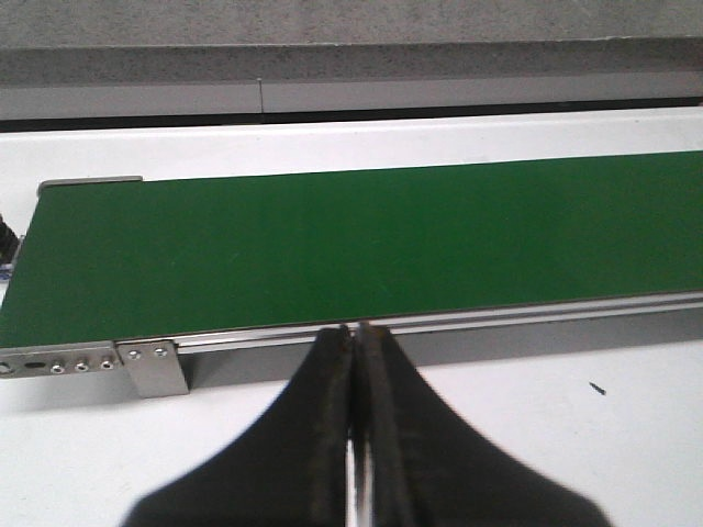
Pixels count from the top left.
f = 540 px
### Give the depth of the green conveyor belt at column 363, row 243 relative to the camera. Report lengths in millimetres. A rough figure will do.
399

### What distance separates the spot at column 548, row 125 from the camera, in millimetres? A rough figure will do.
625

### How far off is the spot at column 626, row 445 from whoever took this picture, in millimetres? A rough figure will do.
375

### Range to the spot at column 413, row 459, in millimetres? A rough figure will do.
66

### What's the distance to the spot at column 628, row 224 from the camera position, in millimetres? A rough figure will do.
422

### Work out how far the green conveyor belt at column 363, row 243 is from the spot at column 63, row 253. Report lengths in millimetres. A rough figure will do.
211

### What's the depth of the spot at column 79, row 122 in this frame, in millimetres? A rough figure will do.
581

